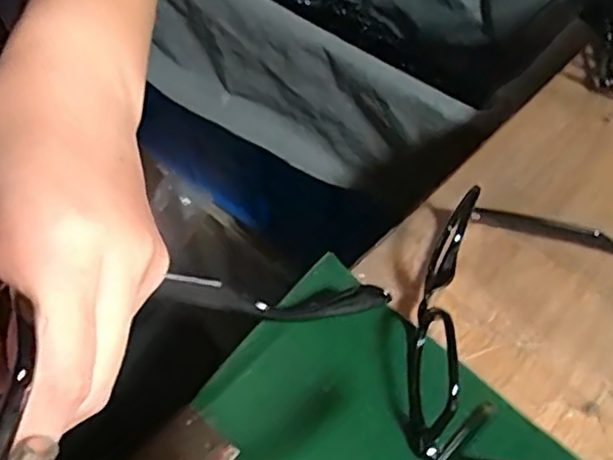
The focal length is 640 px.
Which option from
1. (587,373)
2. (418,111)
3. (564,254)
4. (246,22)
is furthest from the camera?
(246,22)

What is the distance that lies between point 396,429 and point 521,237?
0.462 ft

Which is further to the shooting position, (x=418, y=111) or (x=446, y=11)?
(x=446, y=11)

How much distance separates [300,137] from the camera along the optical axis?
67.4cm

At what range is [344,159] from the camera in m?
0.648

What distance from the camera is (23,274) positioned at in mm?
153

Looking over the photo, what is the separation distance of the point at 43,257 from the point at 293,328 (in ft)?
0.552

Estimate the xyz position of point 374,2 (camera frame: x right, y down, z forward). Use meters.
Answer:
(0.108, -0.358, 1.023)

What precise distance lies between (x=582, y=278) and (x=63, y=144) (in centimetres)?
28.4

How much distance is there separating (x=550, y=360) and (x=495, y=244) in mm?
73

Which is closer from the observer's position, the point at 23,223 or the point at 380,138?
the point at 23,223

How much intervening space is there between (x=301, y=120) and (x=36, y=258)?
51.7cm

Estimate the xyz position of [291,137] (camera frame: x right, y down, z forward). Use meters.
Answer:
(-0.015, -0.097, 0.679)

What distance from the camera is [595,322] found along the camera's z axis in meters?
0.332

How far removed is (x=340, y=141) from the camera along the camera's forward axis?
24.99 inches

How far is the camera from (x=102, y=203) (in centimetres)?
17.1

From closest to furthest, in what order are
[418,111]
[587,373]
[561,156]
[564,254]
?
[587,373] → [564,254] → [561,156] → [418,111]

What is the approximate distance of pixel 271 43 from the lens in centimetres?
61.1

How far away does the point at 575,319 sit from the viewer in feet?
1.095

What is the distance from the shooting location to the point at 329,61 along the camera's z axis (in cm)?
57.8

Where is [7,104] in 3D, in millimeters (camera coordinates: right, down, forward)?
(-83, -35, 182)

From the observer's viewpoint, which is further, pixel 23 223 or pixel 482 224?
pixel 482 224

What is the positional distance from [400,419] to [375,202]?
1.447 feet
